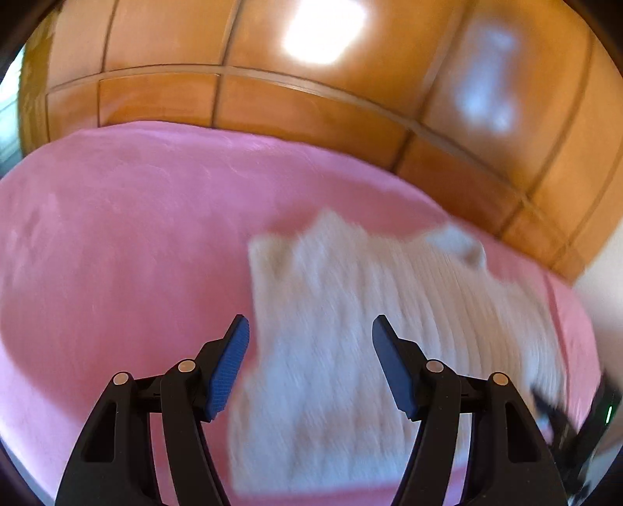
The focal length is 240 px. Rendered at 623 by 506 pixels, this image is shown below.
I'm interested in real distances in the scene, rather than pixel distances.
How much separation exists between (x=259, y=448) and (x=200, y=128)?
0.490 metres

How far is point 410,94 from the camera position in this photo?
34.6 cm

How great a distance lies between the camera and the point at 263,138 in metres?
0.394

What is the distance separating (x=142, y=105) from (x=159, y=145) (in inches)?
9.06

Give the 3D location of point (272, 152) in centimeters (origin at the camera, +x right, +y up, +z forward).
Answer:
(-6.4, 17.1, 36.1)

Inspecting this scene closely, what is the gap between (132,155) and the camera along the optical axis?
0.264 meters

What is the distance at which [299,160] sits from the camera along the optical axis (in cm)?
36.4

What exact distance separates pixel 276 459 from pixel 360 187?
1.215ft

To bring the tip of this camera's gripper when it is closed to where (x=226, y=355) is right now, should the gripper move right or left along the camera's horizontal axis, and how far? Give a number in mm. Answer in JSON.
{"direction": "left", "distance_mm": 32}

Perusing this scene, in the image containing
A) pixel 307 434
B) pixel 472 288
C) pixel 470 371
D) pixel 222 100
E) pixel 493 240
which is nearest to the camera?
pixel 307 434

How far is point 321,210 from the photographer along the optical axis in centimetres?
28.8

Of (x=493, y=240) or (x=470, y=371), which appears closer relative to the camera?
(x=470, y=371)

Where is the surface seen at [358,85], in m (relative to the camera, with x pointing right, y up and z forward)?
(0.086, 0.316, 0.350)

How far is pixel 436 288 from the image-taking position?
0.210m

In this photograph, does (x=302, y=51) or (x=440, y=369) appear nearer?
(x=440, y=369)

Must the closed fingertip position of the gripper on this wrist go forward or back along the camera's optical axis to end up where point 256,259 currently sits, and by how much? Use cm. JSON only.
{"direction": "forward", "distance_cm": 7.4}

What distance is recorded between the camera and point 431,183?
46.3cm

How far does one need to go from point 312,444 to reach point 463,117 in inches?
21.83

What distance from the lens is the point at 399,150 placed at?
1.400 feet

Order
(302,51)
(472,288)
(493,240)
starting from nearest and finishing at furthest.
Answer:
(472,288)
(302,51)
(493,240)

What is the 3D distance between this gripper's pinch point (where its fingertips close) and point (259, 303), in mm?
57

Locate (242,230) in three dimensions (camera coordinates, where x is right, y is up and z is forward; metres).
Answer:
(-0.068, 0.027, 0.230)

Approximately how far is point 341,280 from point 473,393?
13.5cm

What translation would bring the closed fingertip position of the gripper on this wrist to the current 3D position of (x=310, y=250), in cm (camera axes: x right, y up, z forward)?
(0.0, 4.0, 7.2)

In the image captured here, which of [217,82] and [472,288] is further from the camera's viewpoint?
[217,82]

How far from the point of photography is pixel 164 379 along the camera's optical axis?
0.061m

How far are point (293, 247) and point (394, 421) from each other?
0.521ft
